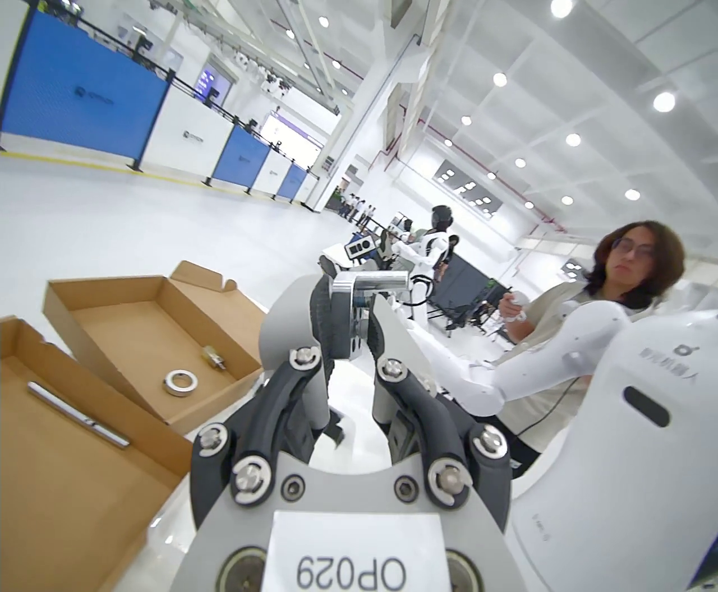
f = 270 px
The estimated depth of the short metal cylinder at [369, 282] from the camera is 0.135 m.
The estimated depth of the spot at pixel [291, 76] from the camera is 5.770 m.
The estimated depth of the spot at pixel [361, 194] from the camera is 7.332 m.
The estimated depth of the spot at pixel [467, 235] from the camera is 6.730 m.
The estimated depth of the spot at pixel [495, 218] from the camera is 6.536 m.
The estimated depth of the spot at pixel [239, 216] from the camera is 3.939 m.
